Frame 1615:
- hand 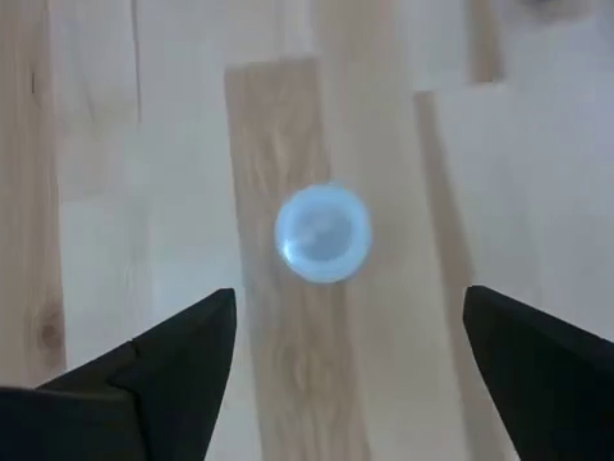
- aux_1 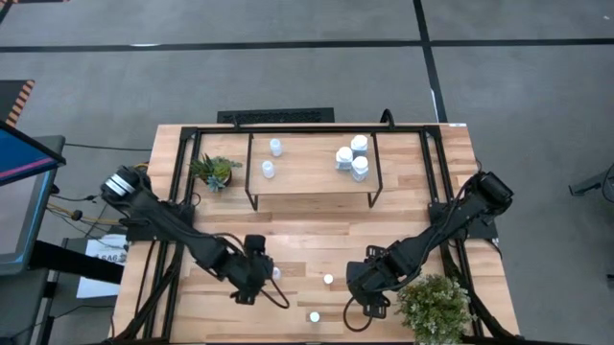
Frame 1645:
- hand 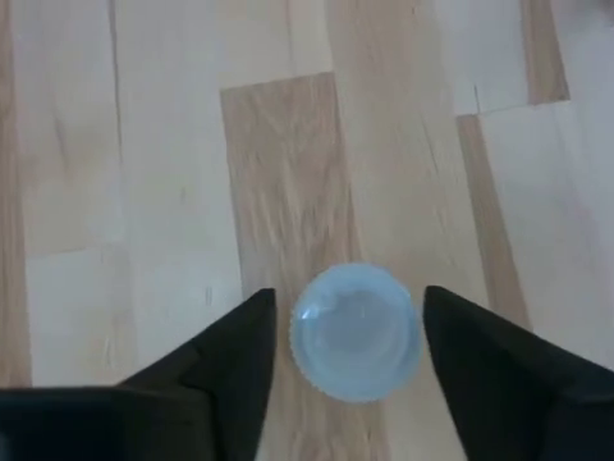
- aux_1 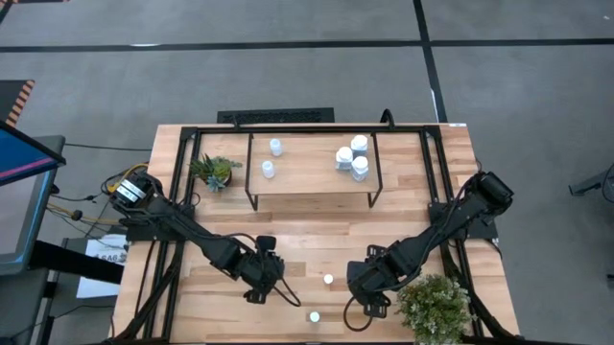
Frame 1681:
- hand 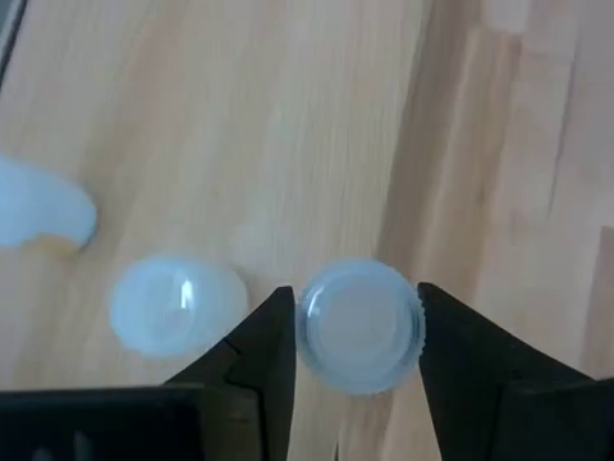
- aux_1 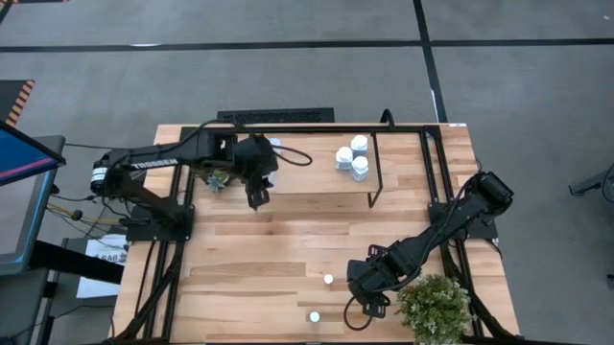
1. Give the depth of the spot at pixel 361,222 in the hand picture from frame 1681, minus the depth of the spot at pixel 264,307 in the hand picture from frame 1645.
9.4 cm
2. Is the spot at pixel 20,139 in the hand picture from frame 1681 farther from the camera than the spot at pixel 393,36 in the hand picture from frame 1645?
Yes
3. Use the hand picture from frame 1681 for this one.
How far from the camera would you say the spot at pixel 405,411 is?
31.3 cm
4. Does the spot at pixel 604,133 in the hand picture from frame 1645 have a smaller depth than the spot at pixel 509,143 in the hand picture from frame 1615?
Yes
